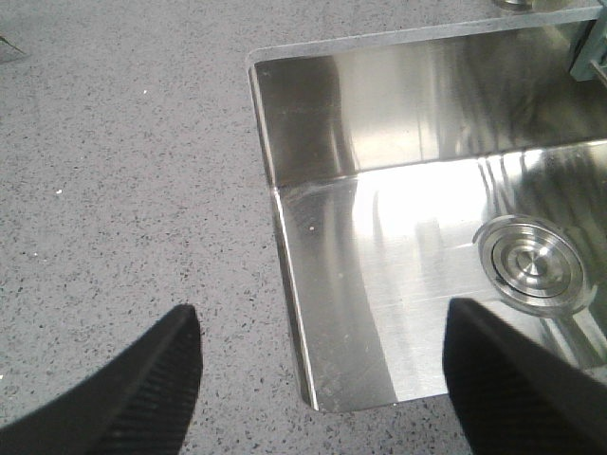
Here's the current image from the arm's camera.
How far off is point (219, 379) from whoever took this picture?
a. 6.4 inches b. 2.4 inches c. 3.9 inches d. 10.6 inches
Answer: d
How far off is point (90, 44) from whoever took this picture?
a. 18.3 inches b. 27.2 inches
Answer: a
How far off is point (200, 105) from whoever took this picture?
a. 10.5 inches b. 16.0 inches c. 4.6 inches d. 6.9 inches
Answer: b
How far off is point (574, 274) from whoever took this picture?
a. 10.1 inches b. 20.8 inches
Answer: b
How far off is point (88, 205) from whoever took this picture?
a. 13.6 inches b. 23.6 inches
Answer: a
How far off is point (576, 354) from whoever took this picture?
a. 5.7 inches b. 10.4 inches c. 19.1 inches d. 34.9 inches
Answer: c
